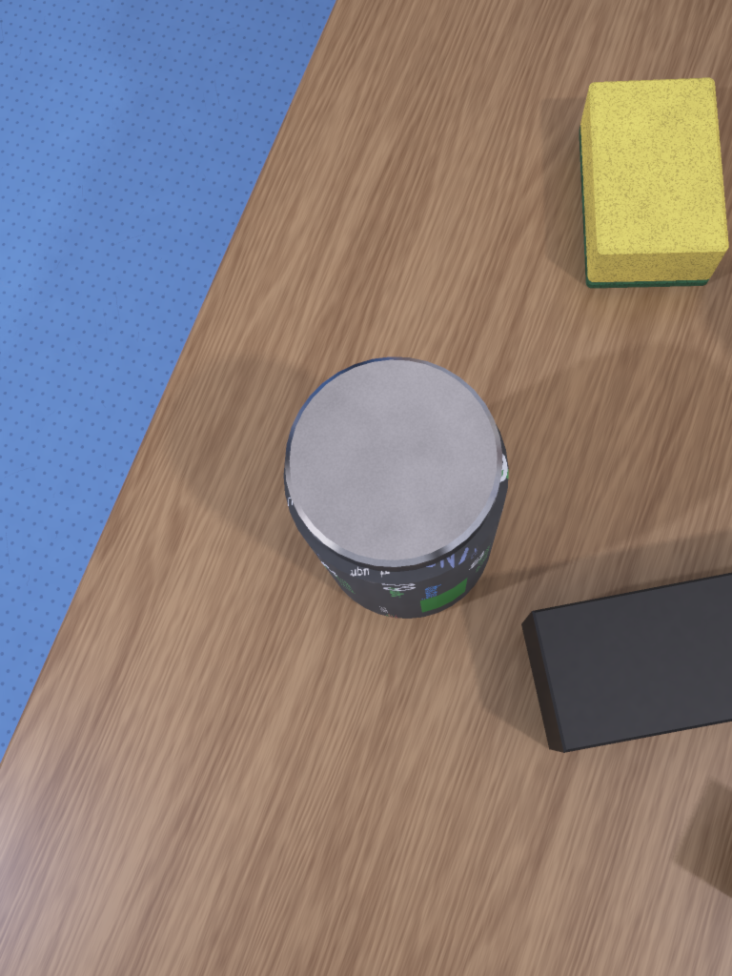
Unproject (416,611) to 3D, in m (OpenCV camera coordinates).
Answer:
(0.022, 0.055, 0.429)

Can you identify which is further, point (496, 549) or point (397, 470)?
point (496, 549)

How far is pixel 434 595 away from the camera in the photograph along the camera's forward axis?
389 mm

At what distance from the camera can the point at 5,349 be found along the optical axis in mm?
1464

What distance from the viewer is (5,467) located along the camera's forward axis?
1419 mm

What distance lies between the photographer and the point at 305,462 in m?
0.335

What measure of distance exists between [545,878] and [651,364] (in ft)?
0.820

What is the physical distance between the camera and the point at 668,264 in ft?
1.530

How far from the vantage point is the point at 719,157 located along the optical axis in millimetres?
463

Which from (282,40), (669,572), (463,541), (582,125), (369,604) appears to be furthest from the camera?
(282,40)

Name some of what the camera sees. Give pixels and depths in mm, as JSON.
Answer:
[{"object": "jar", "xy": [397, 483], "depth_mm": 331}]

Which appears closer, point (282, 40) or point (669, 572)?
point (669, 572)

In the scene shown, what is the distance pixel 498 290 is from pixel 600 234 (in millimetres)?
61

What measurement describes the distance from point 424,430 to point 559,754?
7.50 inches

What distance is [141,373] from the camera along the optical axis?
1438 mm

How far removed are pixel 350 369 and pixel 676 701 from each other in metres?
0.189

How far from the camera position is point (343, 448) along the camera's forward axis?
1.099 ft

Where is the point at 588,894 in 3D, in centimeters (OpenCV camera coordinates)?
(9.9, 18.0, 42.6)
